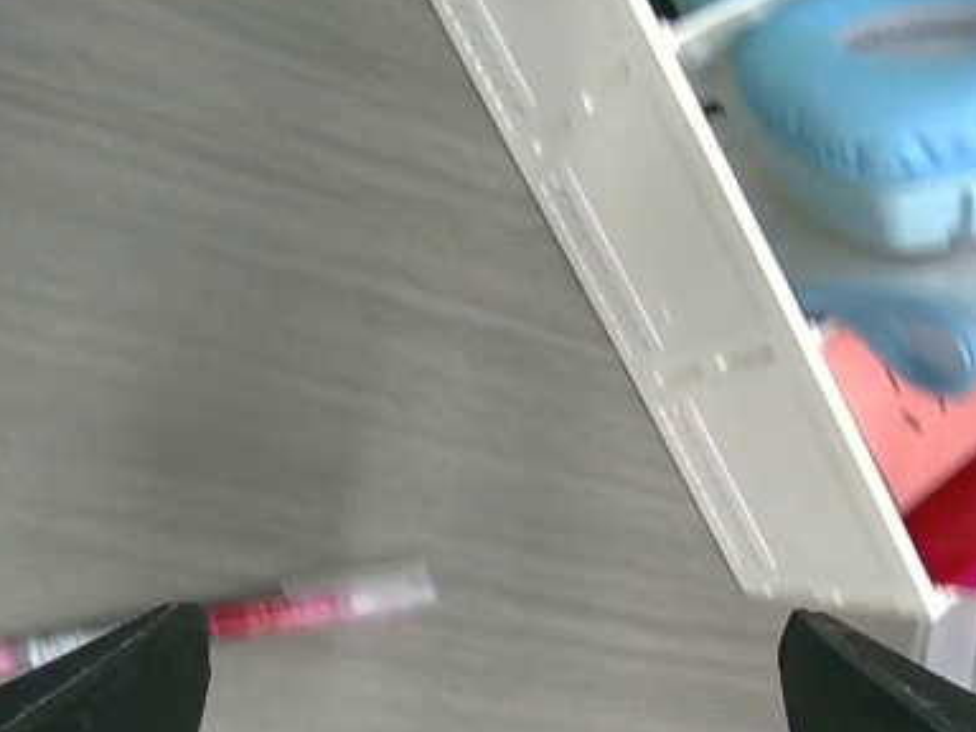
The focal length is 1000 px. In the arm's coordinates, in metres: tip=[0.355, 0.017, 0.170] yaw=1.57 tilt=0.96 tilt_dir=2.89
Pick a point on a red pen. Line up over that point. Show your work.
Red pen: pixel (346, 596)
Going straight down, the gripper lands at: (321, 592)
Error right in the image ≈ 0.008 m
Error up in the image ≈ -0.001 m
Image right, in the arm's axes = (cos(yaw), sin(yaw)) = (cos(1.57), sin(1.57)) = (0.001, 1.000)
Image up, in the arm's axes = (-sin(yaw), cos(yaw)) = (-1.000, 0.001)
Move = error right × image right + error up × image up = 0.008 × (0.001, 1.000) + (-0.001) × (-1.000, 0.001) = (0.001, 0.008) m
Goal = tip + move = (0.355, 0.017) + (0.001, 0.008) = (0.356, 0.025) m
Distance to move = √(0.001² + 0.008²) = 0.008 m
Lined up before moving (within 0.02 m)? 0.008 < 0.02, so yes
